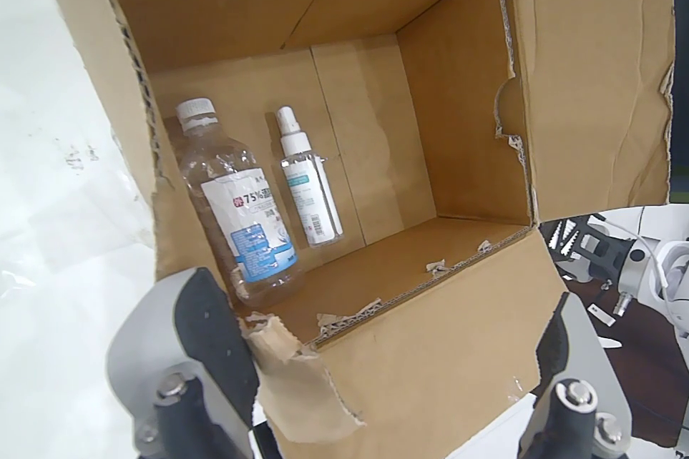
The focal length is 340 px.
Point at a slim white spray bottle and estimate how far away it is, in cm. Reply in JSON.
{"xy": [306, 183], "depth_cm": 33.3}
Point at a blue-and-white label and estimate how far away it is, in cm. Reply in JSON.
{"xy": [245, 221], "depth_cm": 28.3}
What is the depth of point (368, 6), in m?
0.28
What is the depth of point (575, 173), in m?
0.32
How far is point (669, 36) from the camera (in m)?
0.26
